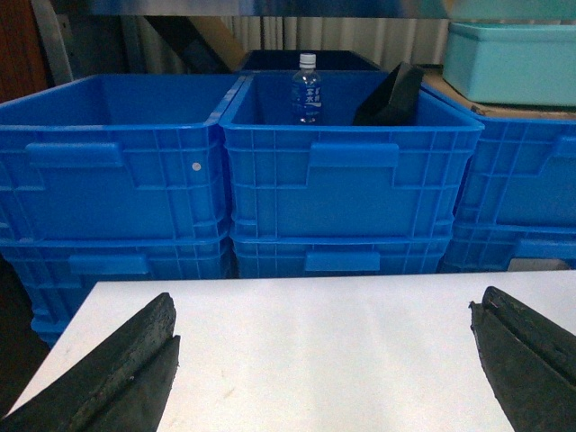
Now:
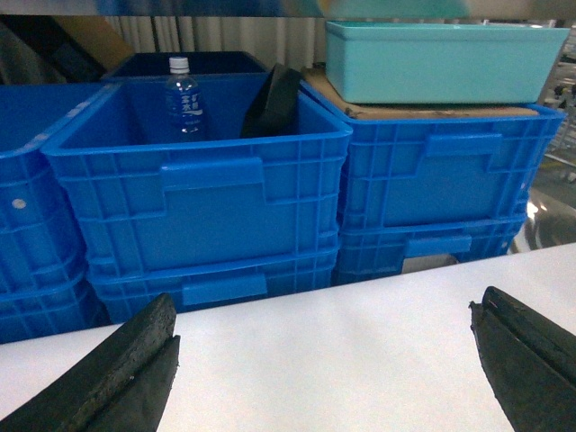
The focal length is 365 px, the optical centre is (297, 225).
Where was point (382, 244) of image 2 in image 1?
[491, 240]
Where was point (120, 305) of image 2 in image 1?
[250, 263]
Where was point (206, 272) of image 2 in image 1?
[330, 243]
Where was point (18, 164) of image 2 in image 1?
[202, 134]
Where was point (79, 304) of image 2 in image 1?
[221, 257]
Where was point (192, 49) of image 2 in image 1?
[293, 47]
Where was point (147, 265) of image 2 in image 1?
[280, 231]
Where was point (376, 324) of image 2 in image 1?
hidden
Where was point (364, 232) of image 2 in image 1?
[475, 226]
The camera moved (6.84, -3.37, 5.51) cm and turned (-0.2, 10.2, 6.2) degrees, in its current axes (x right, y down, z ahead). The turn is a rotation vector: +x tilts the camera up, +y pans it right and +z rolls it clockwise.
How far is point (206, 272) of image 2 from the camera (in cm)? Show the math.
Match in image 1: (330, 243)
Lens distortion: small
With the camera's turn undone = (330, 243) rotated by (0.2, -10.2, -6.2) degrees = (267, 242)
Disparity in x = 267 − 206 = 61 px
Pixels from centre = 267 − 297 = -30 px
Depth = (focal length × move right − pixels from centre × move ahead) ÷ disparity = (365 × 6.84 − (-30) × 5.51) ÷ 61 = (2496.6 − (-165.3)) ÷ 61 = 2661.9 ÷ 61 = 43.6 cm
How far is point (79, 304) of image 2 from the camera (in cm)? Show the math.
Match in image 1: (221, 257)
Lens distortion: small
With the camera's turn undone = (221, 257) rotated by (0.2, -10.2, -6.2) degrees = (154, 270)
Disparity in x = 154 − 79 = 75 px
Pixels from centre = 154 − 297 = -143 px
Depth = (focal length × move right − pixels from centre × move ahead) ÷ disparity = (365 × 6.84 − (-143) × 5.51) ÷ 75 = (2496.6 − (-787.93)) ÷ 75 = 3284.53 ÷ 75 = 43.8 cm
